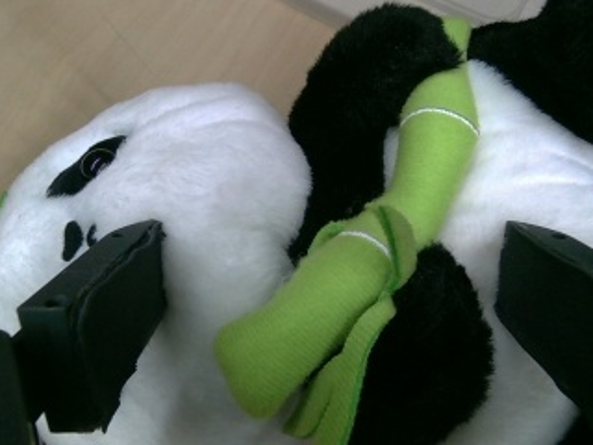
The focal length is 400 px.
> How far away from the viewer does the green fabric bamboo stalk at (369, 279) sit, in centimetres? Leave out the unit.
8.1
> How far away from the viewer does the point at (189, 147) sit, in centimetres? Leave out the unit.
10.2
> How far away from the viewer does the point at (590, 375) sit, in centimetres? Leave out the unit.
6.5
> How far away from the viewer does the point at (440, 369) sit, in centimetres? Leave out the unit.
8.3
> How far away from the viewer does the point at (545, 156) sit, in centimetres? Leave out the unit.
10.3
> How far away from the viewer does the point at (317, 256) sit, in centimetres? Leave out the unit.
8.7
